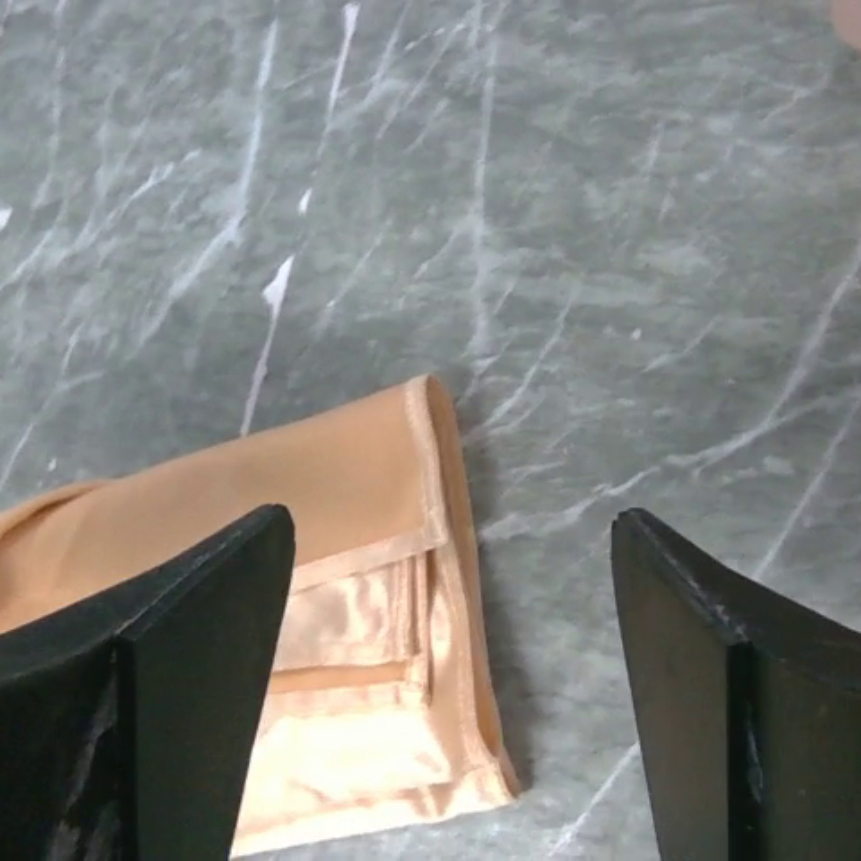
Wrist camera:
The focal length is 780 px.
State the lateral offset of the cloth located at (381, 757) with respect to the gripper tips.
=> left by 0.028 m
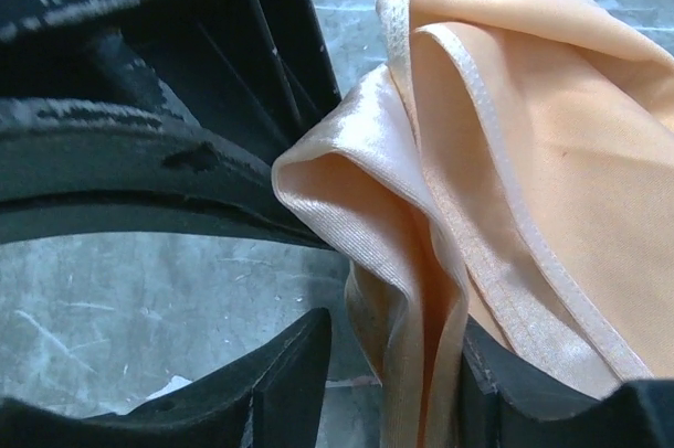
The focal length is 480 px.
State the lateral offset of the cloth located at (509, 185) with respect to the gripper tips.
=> right by 0.038 m
